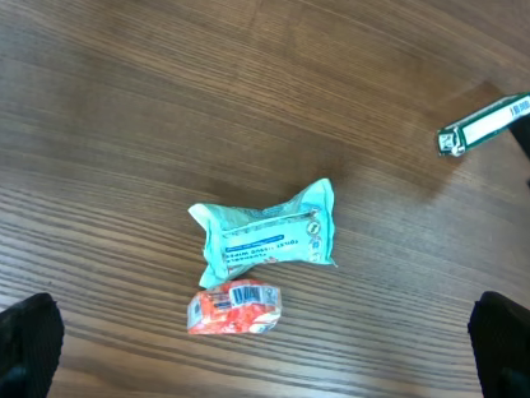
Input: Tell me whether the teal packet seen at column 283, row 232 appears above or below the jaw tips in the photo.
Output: The teal packet seen at column 283, row 232 appears above the jaw tips in the photo.
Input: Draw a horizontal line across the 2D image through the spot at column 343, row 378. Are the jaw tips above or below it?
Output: In the 2D image, the jaw tips are above the spot at column 343, row 378.
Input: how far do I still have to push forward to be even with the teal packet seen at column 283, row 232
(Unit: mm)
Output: Around 208 mm forward.
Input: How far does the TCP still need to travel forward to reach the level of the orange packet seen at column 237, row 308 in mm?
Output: 177 mm from the fingertips.
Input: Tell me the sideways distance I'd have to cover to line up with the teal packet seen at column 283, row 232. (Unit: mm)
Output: Just about 12 mm right.
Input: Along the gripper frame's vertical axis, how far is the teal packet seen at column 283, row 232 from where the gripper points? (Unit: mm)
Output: You'd move 122 mm down.
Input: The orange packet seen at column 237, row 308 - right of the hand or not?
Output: no
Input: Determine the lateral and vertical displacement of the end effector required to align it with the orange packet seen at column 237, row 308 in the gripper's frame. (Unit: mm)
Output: Move 25 mm left and 172 mm down.
